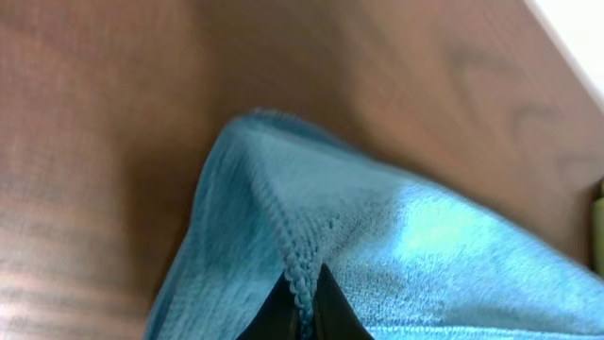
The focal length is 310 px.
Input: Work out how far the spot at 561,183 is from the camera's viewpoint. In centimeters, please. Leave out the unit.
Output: 32.0
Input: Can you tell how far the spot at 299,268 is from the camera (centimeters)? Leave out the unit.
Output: 7.9
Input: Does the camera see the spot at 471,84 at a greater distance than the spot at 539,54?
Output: No
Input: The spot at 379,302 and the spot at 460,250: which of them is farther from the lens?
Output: spot at 460,250
